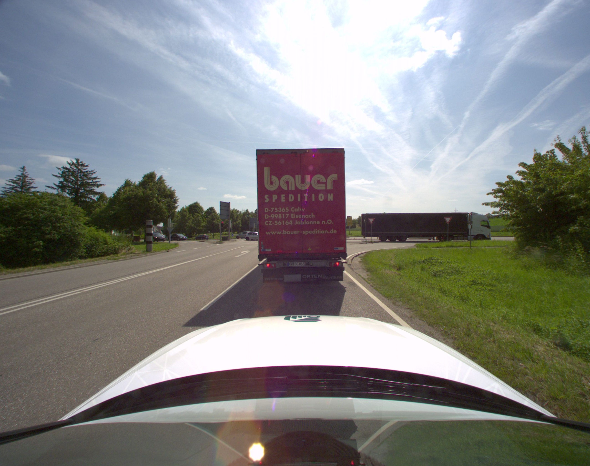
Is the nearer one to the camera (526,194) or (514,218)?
(526,194)

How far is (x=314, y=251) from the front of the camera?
21.0ft

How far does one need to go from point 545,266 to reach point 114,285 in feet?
47.3

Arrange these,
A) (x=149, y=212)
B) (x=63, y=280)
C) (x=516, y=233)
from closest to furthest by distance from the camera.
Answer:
(x=63, y=280) → (x=516, y=233) → (x=149, y=212)

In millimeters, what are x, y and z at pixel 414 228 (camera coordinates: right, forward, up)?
(16083, 30775, 455)

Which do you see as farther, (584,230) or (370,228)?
(370,228)

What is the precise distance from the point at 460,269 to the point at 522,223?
16.8 feet

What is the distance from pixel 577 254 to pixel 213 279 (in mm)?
12470

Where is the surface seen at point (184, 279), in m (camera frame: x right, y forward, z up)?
(-3.81, 7.32, -1.55)

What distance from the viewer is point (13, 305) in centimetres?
478

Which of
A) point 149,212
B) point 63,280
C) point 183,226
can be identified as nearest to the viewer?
point 63,280

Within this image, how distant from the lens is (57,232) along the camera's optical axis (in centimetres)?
1351

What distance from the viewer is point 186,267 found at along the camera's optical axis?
9901mm

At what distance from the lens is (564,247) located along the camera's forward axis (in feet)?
27.3

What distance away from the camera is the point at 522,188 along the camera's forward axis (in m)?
11.0

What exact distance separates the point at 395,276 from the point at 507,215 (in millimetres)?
8285

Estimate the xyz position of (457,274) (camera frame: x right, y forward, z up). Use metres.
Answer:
(5.97, 8.32, -1.60)

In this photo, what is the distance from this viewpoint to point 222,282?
6832 mm

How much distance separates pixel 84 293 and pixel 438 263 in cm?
1272

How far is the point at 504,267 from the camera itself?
8971 mm

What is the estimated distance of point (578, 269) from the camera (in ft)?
23.1

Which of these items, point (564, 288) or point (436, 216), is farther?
point (436, 216)

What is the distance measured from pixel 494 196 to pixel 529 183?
8.18 feet
